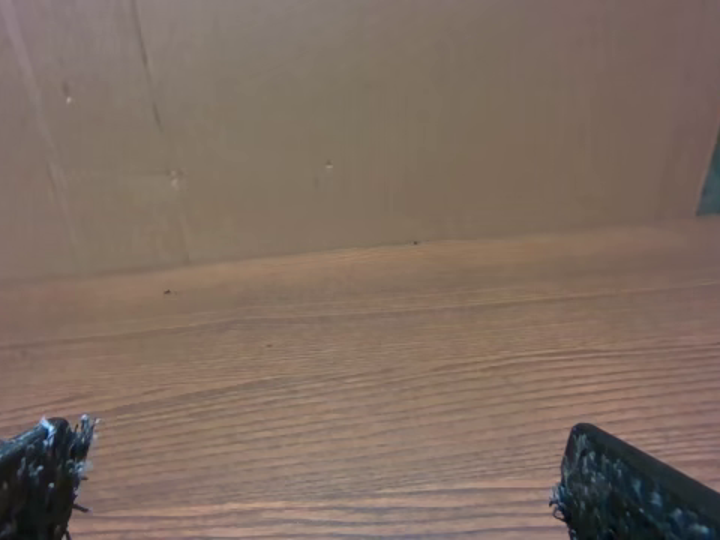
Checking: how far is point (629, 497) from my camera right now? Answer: Around 8.0 cm.
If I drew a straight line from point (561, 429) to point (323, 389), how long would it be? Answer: Around 17.4 cm.
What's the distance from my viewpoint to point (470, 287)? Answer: Around 52.3 cm.
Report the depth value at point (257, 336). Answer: Around 46.4 cm.
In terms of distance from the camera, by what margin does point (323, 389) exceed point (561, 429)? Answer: Around 5.3 cm.
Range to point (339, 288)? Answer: Around 53.9 cm.
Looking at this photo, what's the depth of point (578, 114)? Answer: Around 58.8 cm.
